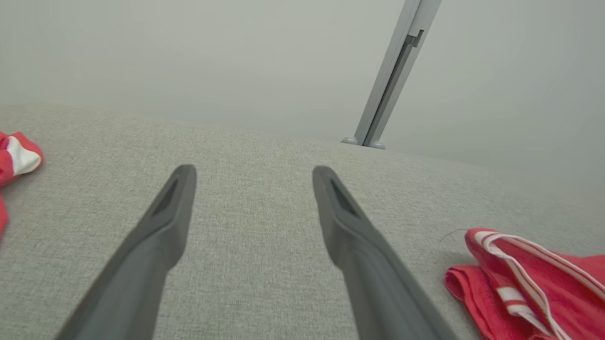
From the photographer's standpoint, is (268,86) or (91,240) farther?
(268,86)

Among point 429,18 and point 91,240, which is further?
point 429,18

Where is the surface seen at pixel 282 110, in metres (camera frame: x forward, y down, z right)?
(0.699, -0.136, -0.047)

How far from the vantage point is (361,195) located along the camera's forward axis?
0.33 metres

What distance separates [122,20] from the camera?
1.817 ft

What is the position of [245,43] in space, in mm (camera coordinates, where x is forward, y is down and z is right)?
(608, -259, -116)

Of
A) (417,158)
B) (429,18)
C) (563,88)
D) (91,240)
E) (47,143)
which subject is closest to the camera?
(91,240)

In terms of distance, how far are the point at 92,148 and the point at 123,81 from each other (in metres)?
0.42

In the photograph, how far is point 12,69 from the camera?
0.57m

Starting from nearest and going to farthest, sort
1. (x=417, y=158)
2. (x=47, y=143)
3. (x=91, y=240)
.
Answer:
(x=91, y=240)
(x=47, y=143)
(x=417, y=158)

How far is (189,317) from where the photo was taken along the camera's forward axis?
17.7cm

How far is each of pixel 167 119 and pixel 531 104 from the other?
799 millimetres

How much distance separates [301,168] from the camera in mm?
345

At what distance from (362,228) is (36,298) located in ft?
0.64

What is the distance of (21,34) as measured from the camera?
539 mm

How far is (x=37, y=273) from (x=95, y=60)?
0.58 m

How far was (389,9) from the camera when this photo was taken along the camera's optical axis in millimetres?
605

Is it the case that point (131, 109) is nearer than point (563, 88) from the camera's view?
Yes

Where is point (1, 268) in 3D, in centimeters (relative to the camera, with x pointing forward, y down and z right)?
(16.7, 6.2, -18.7)

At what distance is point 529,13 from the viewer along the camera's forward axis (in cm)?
63.8

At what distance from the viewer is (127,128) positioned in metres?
0.34

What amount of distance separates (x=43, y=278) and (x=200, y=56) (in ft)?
1.77

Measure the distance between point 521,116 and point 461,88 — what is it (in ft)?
0.58
